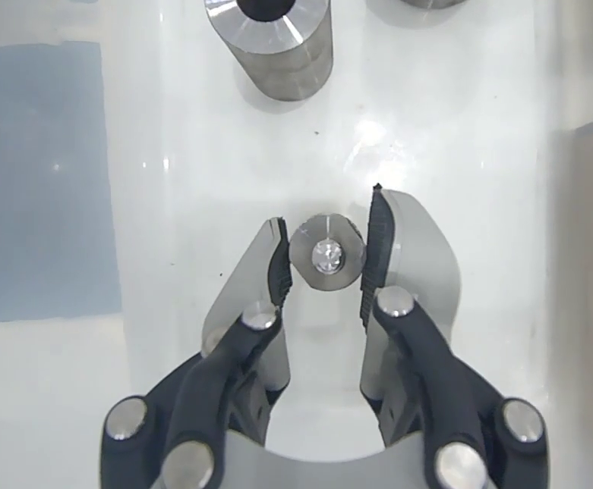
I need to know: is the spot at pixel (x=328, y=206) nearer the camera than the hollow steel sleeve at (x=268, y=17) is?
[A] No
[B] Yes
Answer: [A] No
